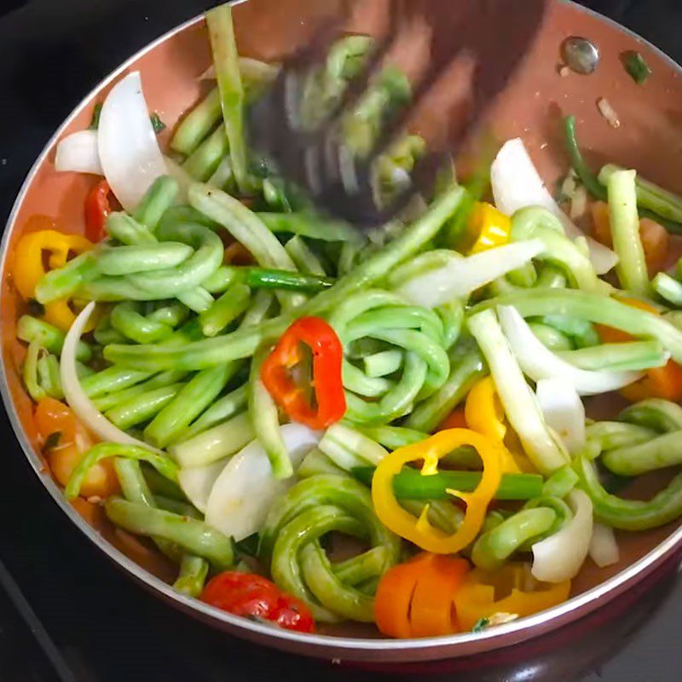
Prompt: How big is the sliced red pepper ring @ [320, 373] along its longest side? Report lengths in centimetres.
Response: 4.1 cm.

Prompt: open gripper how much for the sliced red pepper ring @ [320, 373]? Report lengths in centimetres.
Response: 2.9 cm.

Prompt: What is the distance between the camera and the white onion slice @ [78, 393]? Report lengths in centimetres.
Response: 59.8 cm.

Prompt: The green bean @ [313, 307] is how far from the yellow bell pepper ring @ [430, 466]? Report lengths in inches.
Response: 3.1 in.

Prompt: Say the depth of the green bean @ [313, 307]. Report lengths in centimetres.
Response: 60.4 cm.

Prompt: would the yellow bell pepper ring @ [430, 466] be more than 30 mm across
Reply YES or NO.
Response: YES.

